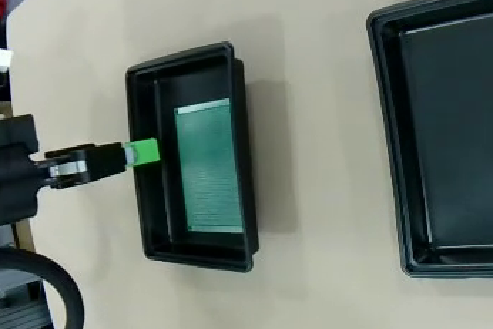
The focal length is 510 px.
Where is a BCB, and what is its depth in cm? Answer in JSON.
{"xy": [204, 184], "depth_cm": 47.2}
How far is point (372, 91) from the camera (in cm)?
38.1
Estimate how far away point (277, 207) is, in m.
0.45
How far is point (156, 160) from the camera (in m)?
0.47
